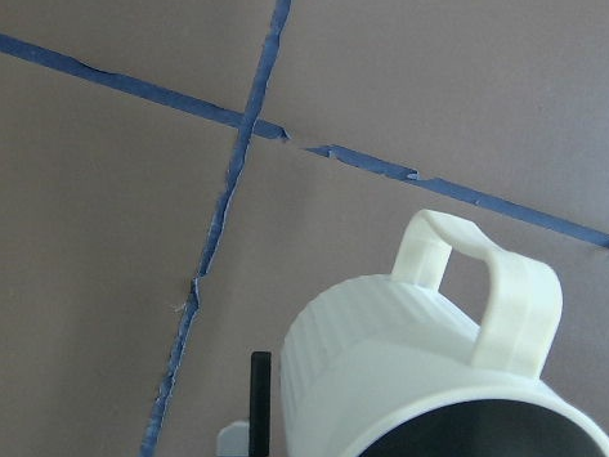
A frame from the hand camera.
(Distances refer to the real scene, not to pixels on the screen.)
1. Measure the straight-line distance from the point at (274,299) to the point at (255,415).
182mm.
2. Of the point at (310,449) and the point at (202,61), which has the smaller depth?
The point at (310,449).
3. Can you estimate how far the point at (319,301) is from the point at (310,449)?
70mm.
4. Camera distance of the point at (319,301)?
239mm.
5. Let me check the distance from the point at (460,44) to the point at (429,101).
44mm.
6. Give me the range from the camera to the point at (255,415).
224mm.
